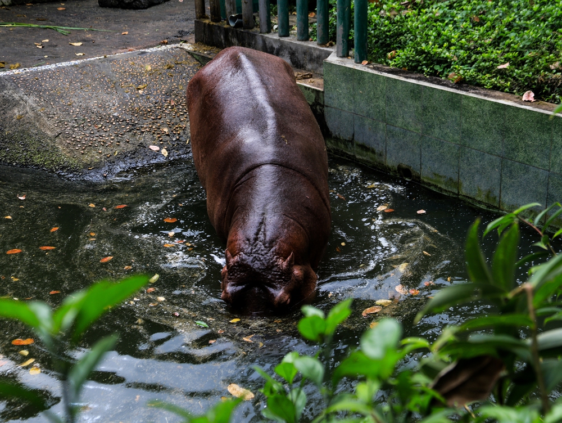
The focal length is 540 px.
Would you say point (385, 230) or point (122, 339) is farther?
point (385, 230)

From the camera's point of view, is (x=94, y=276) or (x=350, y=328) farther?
(x=94, y=276)

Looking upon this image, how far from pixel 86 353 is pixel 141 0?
11.5m

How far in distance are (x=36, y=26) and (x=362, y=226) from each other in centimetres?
879

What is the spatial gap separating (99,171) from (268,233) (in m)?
3.97

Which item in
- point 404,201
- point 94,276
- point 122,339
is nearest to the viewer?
point 122,339

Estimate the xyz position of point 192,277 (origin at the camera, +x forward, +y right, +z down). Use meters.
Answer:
(4.84, -0.79, 0.59)

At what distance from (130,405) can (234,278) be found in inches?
45.1

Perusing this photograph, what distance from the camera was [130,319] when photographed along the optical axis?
423 centimetres

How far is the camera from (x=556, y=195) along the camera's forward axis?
5.12 metres

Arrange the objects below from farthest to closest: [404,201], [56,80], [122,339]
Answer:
[56,80] > [404,201] > [122,339]

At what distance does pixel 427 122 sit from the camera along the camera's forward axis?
6.11m

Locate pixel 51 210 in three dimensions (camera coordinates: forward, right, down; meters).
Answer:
(6.11, -2.57, -0.01)

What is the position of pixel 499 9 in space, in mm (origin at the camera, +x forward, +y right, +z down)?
(6848, 2744, -2539)

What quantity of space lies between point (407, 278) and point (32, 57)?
7837 mm

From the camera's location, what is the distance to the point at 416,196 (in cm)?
616

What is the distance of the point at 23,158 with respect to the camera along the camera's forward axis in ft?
24.1

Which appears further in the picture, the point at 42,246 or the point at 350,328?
the point at 42,246

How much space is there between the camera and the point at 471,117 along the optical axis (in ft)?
18.6

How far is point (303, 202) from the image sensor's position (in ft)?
14.8

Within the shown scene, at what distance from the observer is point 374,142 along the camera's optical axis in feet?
22.5

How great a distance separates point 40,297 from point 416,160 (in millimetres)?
4260

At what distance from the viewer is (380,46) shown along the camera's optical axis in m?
7.30
